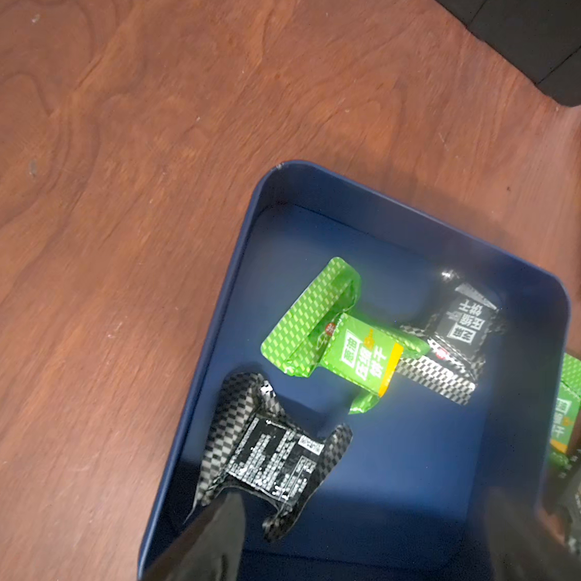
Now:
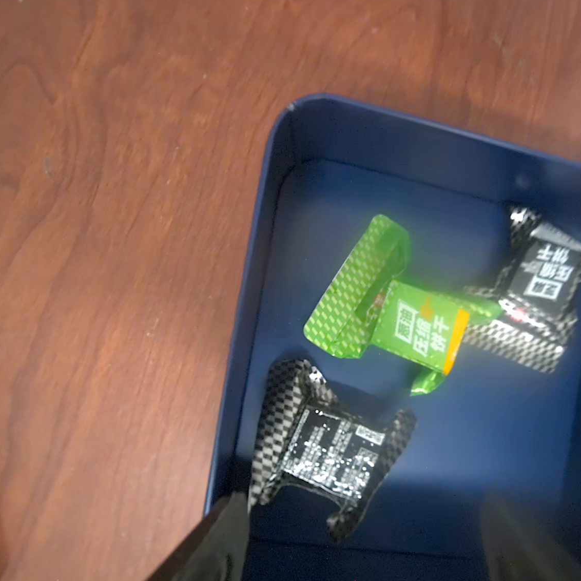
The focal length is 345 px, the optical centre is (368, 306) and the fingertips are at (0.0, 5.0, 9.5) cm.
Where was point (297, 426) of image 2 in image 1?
[246, 433]
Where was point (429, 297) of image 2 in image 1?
[372, 330]
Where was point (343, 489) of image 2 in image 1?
[281, 493]
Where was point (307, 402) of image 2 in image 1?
[257, 412]
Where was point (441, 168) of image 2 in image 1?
[390, 229]
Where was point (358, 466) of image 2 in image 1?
[297, 473]
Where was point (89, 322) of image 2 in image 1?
[50, 317]
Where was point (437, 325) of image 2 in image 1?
[376, 354]
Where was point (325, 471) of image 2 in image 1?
[266, 476]
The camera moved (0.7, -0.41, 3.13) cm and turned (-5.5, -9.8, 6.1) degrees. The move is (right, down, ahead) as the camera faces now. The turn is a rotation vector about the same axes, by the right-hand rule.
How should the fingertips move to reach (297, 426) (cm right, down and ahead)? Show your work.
Match in image 1: (246, 433)
Lens distortion: small, but non-square pixels can throw off triangulation
Estimated depth ≈ 16.0 cm
Right of the camera ≈ -3.3 cm
Down from the camera ≈ 5.2 cm
From the fingertips = (right, down, depth) − fingertips = (-3.3, 5.2, 16.0) − (0.0, 5.0, 9.5) = (-3.3, 0.2, 6.5) cm
If I closed now, would that point be between the fingertips? no
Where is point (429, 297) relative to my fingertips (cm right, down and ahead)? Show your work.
Match in image 1: (372, 330)
Lens distortion: small
Without the rotation = (372, 330) rotated by (5.5, 9.8, -6.1) degrees = (432, 293)
Disparity in y = 293 − 297 = -4 px, too small to triangulate
Estimated depth ≈ 16.5 cm
Right of the camera = (x − centre x) × depth / focal length = (429 − 368) × 16.5 / 345 = 2.9 cm
Down from the camera = (y − centre y) × depth / focal length = (297 − 306) × 16.5 / 345 = -0.4 cm
From the fingertips = (right, down, depth) − fingertips = (2.9, -0.4, 16.5) − (0.0, 5.0, 9.5) = (2.9, -5.4, 7.0) cm
If I closed now, would that point be between the fingertips? no
